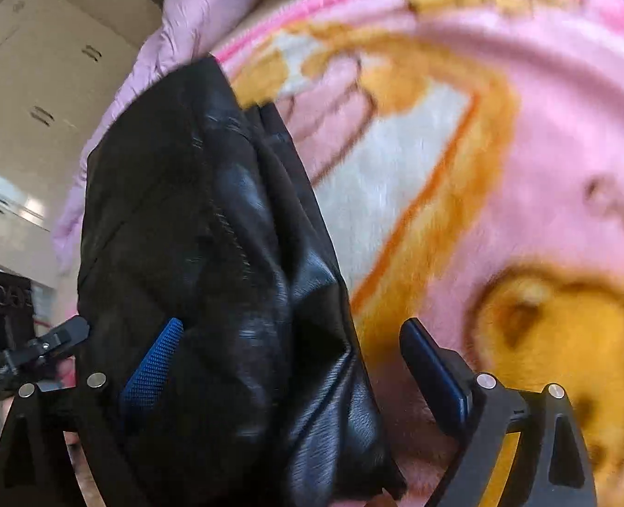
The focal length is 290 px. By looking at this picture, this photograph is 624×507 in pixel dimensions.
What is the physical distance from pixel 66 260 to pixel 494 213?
133.7 cm

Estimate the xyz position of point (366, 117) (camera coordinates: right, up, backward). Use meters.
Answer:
(0.041, 0.099, -0.190)

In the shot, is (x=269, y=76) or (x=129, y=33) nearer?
(x=269, y=76)

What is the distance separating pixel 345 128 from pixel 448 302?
0.15 m

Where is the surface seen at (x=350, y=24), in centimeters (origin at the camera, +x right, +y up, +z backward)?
(5.2, 27.2, -25.7)

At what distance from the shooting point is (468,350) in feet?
0.33

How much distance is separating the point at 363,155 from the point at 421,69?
0.09 meters

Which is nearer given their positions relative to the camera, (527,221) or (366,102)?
(527,221)

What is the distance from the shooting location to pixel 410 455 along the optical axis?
0.10 m

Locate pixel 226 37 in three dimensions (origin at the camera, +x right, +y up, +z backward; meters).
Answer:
(-0.267, 0.704, -0.702)

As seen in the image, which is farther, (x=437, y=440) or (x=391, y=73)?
(x=391, y=73)

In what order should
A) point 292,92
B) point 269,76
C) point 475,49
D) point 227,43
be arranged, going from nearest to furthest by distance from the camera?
point 475,49
point 292,92
point 269,76
point 227,43

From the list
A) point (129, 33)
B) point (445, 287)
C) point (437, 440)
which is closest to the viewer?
point (437, 440)

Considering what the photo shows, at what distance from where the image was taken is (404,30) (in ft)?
0.65

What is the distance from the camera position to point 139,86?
2.317 ft

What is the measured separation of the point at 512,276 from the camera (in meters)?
0.10

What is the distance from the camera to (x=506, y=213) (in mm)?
111

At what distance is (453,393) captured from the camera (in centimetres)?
7.0

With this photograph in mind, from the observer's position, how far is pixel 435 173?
14.4cm

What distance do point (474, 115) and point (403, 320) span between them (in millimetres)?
128

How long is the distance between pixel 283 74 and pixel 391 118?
7.20 inches

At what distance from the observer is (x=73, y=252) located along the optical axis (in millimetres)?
835

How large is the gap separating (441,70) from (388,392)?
0.21m
